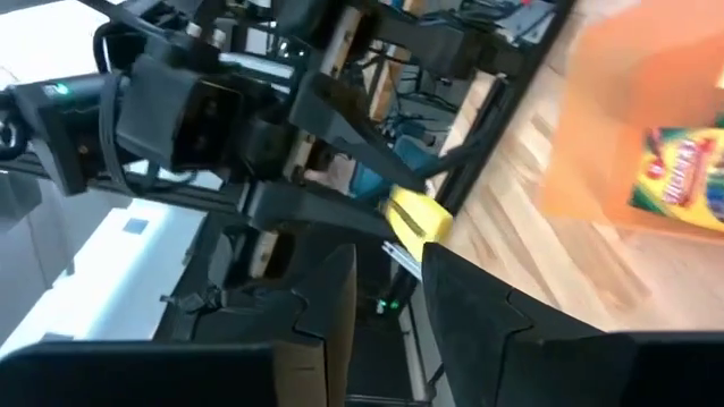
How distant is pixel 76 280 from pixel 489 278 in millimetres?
4667

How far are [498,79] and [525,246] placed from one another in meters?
0.263

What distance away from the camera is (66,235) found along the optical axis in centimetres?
359.8

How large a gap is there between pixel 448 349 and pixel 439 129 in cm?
174.3

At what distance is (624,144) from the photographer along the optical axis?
0.354 metres

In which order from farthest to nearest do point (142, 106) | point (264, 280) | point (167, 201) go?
point (167, 201) > point (264, 280) > point (142, 106)

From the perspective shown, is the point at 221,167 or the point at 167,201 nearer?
the point at 221,167

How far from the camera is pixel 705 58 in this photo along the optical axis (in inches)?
11.80

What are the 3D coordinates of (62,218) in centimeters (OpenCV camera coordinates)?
(-286.9, 14.1, 349.5)

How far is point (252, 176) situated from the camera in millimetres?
201

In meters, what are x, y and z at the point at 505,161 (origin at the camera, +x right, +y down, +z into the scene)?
(0.215, -0.063, 0.553)

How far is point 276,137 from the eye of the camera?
7.69 inches

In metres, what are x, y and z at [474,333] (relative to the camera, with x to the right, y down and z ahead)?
(0.022, 0.025, 0.071)

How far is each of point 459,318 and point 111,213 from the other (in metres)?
5.107

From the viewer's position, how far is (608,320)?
340 mm

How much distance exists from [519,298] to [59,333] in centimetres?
441.3

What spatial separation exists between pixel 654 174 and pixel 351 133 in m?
0.279

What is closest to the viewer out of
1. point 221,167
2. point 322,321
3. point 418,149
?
point 322,321

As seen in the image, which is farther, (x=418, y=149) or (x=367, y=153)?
(x=418, y=149)

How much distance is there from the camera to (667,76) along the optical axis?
326 mm

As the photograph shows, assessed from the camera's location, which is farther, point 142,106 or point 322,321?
point 142,106

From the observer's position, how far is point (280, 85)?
20.0 centimetres

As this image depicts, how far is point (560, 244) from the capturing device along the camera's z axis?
1.368 ft
